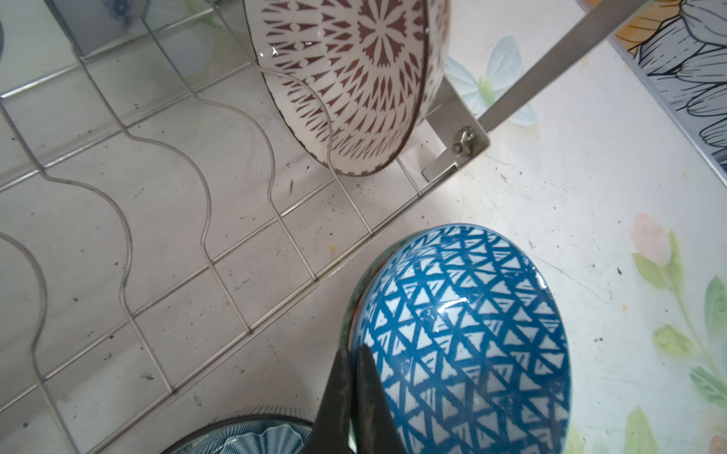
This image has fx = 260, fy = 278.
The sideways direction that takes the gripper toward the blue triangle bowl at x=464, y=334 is right.
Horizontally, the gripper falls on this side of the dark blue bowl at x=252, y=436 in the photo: right
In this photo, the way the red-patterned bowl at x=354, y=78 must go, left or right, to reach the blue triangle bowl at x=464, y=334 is right.
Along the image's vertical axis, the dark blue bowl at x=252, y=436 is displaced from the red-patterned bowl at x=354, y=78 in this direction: down.
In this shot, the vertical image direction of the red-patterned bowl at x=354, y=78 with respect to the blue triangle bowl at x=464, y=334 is up.
